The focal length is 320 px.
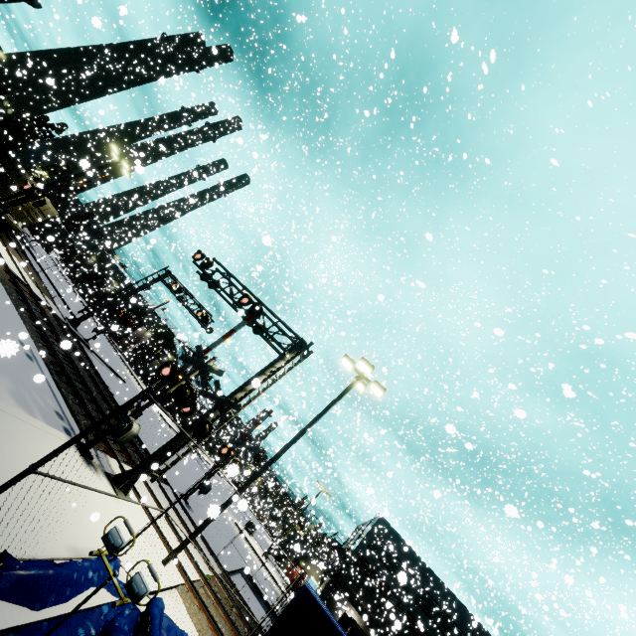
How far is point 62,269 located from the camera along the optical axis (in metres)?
59.0

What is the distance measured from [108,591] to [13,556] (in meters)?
2.57

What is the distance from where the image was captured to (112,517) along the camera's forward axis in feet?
30.4

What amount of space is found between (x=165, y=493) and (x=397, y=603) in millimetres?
41795

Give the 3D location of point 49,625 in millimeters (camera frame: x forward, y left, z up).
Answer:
(5012, 4236, -4847)

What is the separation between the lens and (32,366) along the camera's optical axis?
41.3 ft

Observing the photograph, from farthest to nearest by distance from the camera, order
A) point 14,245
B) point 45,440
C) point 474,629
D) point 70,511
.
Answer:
1. point 474,629
2. point 14,245
3. point 45,440
4. point 70,511

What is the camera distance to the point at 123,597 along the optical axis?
4.28 m

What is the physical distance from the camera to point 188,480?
27953 millimetres

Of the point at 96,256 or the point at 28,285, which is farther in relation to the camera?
the point at 96,256

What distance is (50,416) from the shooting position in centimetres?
1087

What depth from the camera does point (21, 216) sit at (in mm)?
23641

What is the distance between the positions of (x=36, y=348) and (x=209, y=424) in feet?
31.5

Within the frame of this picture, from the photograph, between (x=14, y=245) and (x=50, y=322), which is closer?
(x=14, y=245)

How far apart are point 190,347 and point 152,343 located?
28.6 ft

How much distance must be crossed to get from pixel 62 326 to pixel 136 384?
24685 millimetres

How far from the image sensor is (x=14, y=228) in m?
23.5

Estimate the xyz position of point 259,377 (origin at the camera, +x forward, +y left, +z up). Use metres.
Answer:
(13.70, 2.51, -2.55)

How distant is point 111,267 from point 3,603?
69376mm

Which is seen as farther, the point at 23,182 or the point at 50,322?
the point at 23,182

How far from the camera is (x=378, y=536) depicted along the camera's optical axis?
4541 centimetres

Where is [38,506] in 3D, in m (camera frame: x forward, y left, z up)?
(6.54, 5.75, -3.87)

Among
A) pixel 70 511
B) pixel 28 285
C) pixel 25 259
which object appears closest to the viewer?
pixel 70 511
